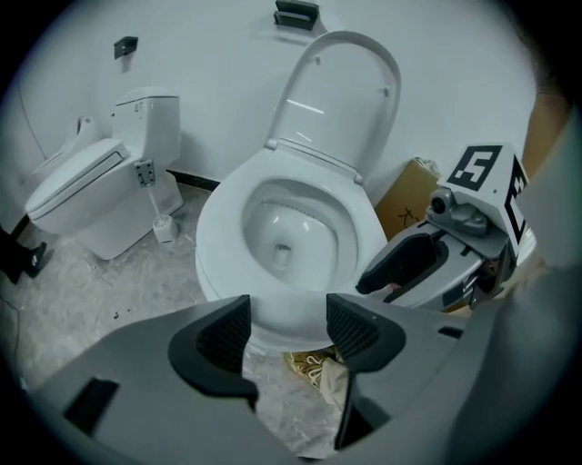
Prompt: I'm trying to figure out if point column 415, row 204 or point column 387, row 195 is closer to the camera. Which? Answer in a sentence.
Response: Of point column 415, row 204 and point column 387, row 195, the lower depth value goes to point column 415, row 204.

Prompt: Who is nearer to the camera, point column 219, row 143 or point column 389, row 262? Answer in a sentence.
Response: Of the two, point column 219, row 143 and point column 389, row 262, the one nearest the camera is point column 389, row 262.

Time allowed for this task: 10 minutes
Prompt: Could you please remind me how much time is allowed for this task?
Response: 10 minutes

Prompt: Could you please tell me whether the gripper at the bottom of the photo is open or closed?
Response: The gripper is open, with a gap between its two fingers.

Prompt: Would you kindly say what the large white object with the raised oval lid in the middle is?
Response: It is a toilet with its lid up.

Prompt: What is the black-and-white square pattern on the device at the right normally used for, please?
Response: Such a marker is normally used to help a camera track the position and orientation of a device.

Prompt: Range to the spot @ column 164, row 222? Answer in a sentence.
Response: Measured from the camera, the spot @ column 164, row 222 is 0.521 m away.

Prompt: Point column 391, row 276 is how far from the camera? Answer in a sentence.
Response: The range from the camera to point column 391, row 276 is 0.130 m.

